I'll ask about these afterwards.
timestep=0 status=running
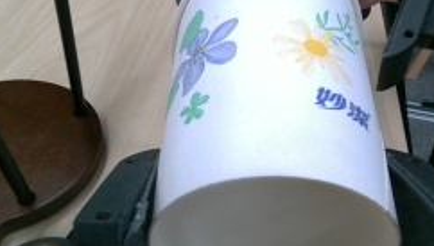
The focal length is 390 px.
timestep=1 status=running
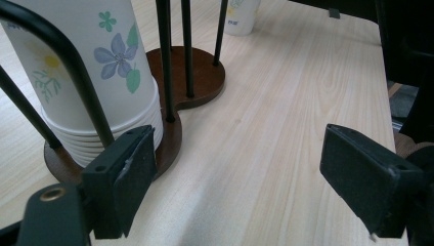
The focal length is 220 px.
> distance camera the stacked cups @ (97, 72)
10.7 centimetres
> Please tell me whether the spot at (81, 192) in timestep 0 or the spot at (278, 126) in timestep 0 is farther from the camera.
the spot at (81, 192) in timestep 0
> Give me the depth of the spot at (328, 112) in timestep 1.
24.4 centimetres
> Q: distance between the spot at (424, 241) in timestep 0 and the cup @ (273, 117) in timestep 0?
3.6 centimetres
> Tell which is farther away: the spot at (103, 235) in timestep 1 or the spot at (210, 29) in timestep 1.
the spot at (210, 29) in timestep 1
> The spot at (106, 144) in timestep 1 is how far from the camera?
10.9 centimetres
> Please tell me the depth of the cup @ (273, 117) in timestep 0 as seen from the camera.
6.7 centimetres
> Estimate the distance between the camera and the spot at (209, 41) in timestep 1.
32.6 centimetres
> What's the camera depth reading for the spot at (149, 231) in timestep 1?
14.7 centimetres
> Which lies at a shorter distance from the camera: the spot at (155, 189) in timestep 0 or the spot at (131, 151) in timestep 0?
the spot at (155, 189) in timestep 0
